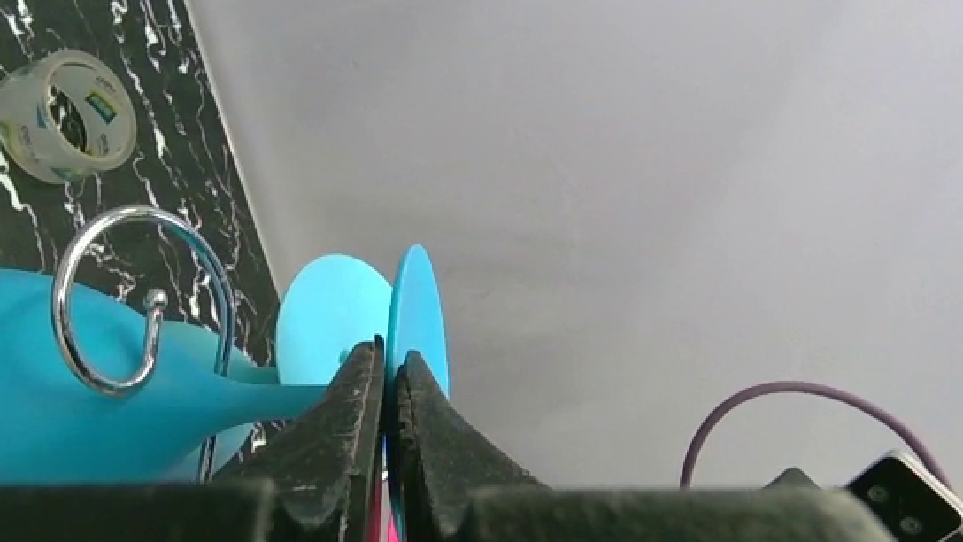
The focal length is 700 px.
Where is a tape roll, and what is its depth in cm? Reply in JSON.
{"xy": [30, 135], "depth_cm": 50.0}
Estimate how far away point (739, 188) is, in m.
0.63
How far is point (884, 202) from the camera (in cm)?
58.8
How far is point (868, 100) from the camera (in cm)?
57.4
